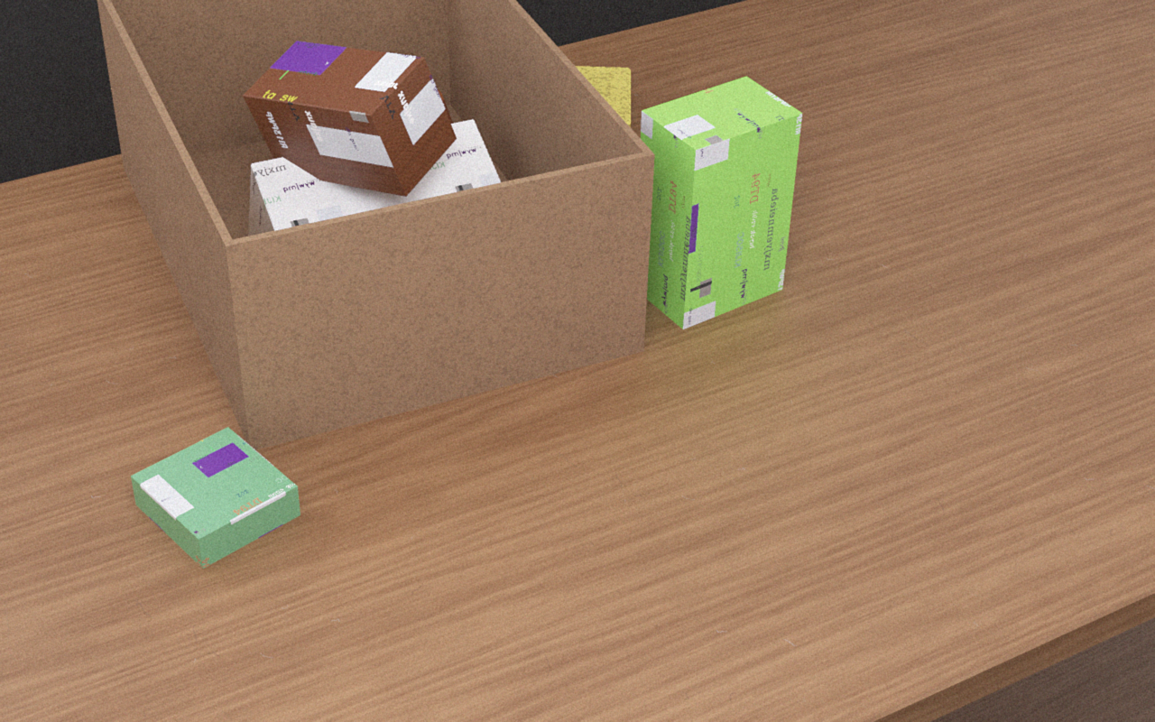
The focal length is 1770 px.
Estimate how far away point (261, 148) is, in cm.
152.9
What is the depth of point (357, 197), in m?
1.293
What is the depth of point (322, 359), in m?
1.197
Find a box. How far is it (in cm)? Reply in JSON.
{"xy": [352, 115], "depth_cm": 121.4}
